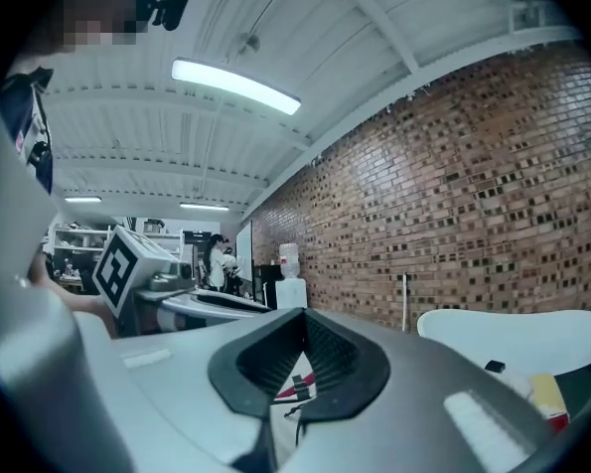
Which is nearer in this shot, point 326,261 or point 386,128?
point 386,128

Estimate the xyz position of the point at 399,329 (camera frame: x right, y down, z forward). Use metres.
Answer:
(0.846, 0.773, 0.956)

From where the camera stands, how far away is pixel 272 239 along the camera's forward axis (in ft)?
9.204

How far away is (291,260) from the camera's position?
182.9 cm

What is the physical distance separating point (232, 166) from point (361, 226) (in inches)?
100.54

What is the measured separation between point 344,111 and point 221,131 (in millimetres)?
1694

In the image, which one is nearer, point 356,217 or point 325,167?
point 356,217

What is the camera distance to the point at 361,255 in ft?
4.327

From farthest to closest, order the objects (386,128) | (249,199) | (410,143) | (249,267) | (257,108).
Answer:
1. (249,199)
2. (249,267)
3. (257,108)
4. (386,128)
5. (410,143)

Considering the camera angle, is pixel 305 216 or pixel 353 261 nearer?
pixel 353 261

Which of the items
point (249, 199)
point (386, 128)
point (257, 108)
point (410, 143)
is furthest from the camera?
point (249, 199)

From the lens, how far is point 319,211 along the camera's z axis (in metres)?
1.804

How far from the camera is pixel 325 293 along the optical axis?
1.674 m

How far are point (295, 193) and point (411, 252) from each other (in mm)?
1761

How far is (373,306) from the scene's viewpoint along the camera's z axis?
117.5 cm

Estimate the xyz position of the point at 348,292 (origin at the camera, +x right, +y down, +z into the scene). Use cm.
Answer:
(53.0, 57.4, 141.8)

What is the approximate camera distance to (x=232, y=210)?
4.167 meters

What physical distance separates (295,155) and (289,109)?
3.859ft

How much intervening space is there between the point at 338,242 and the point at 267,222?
185.7 cm

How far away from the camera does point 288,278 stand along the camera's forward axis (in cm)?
182.3

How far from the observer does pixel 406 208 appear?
0.982m

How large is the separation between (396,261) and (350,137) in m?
1.374

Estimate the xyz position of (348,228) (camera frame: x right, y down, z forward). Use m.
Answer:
(0.529, -0.085, 1.450)
